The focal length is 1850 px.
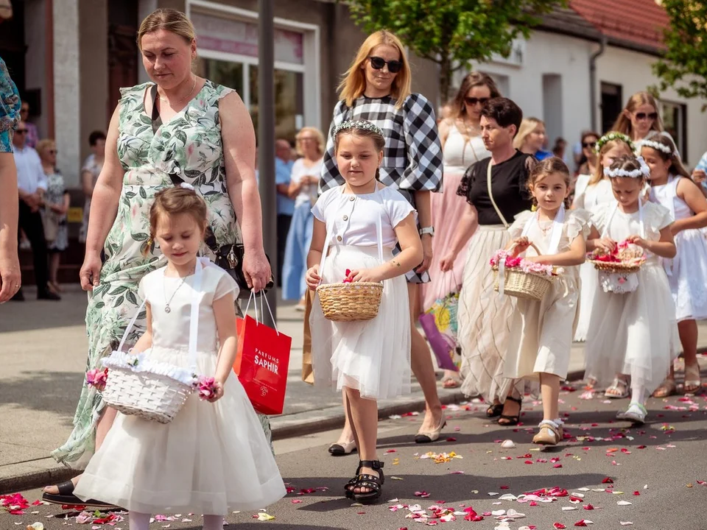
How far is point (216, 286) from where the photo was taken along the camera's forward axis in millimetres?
7192

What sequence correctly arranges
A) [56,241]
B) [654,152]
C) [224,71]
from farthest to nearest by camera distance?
1. [224,71]
2. [56,241]
3. [654,152]

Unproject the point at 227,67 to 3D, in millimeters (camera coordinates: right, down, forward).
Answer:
(-2094, -3278, 30697)

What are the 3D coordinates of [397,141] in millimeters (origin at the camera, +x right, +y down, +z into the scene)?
(255, -719, 10799)

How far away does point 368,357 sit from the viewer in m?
8.75

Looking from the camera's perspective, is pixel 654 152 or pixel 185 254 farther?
pixel 654 152

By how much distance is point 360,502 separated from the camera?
8548mm

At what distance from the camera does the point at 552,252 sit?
36.4 ft

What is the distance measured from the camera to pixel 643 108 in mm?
15049

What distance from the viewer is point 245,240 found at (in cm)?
805

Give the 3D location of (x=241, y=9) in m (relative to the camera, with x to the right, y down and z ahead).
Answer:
(-1.83, -4.19, 30.31)

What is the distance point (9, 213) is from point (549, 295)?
463 cm

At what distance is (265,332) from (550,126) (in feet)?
114

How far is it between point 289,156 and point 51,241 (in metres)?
5.37

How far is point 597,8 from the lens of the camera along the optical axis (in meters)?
44.4

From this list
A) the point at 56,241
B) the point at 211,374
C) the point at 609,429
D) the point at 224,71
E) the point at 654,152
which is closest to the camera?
the point at 211,374

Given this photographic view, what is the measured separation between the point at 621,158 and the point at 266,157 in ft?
8.95

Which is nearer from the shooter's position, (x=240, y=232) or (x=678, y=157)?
(x=240, y=232)

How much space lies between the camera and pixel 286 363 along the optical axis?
7919 mm

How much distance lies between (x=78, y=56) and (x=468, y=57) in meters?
6.63

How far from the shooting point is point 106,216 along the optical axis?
327 inches

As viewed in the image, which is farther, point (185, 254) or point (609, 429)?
point (609, 429)

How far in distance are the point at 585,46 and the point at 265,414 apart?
35.8 meters
